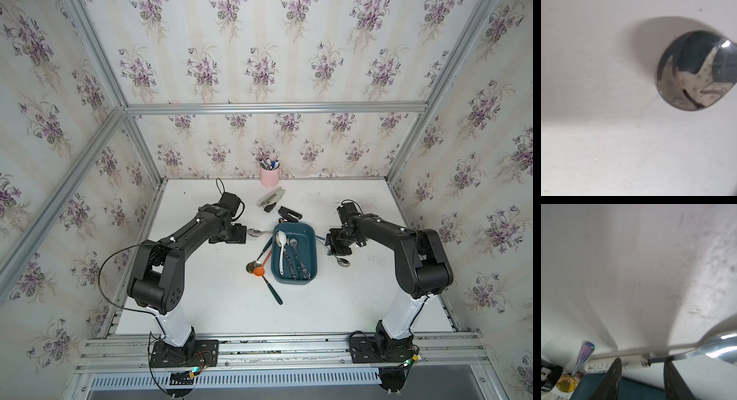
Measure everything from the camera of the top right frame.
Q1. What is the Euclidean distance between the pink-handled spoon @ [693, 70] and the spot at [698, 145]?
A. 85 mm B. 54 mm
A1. B

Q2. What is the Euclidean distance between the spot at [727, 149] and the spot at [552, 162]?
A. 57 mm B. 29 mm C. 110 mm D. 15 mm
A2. C

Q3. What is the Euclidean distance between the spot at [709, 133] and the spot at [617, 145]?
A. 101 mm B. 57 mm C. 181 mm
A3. B

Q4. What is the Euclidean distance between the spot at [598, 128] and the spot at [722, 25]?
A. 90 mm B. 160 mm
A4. A

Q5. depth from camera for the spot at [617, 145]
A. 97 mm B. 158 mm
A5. B

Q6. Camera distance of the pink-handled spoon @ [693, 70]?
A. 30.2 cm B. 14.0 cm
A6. B

